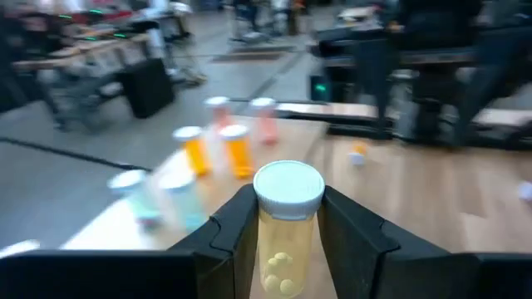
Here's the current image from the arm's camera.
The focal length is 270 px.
Which side of the yellow medicine bottle near <187, 134> would I tap, left or right as seen in the image, to move it farther from the white cap near <288, 183>?

Right.

If a vertical crop line were drawn between the yellow medicine bottle near <187, 134> and the white cap near <288, 183>, which side, right or left, should you keep to retain the yellow medicine bottle near <187, 134>?

Left.

If detections are sorted by top-left-origin y in descending order, which comes first, the white cap near <288, 183> or the yellow medicine bottle near <187, 134>?

The white cap.

